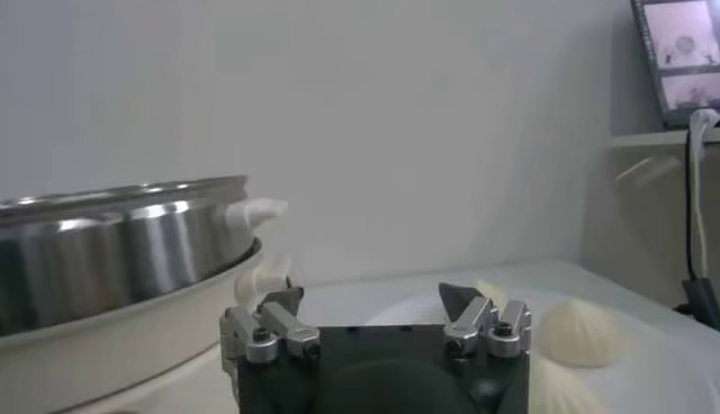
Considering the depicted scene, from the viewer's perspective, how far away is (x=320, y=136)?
63.7 centimetres

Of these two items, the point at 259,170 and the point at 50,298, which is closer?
the point at 50,298

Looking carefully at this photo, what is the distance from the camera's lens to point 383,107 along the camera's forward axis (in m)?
0.635

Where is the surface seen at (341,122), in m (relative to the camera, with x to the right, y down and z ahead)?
(-0.036, -0.156, 0.634)

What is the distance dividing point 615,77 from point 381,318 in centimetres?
59.6

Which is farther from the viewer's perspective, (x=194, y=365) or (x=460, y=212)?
(x=460, y=212)

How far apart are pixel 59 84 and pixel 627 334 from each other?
2.844 ft

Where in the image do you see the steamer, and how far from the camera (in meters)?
(114,253), 0.237 meters

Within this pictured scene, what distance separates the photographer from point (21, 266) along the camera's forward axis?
0.210m

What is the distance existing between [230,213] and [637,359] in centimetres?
41.8

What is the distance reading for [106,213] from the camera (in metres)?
0.234

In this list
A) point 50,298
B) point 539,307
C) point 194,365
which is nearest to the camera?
point 50,298

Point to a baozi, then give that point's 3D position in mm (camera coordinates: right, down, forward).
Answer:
(579, 332), at (224, 122, 379)

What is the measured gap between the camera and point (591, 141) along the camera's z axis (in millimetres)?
670

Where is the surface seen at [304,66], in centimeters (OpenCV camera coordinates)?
(-9.7, -24.3, 61.3)

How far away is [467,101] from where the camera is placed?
2.113ft

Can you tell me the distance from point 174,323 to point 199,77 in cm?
46.9

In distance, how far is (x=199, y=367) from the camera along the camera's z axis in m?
0.289

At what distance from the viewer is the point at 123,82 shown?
1.943 ft
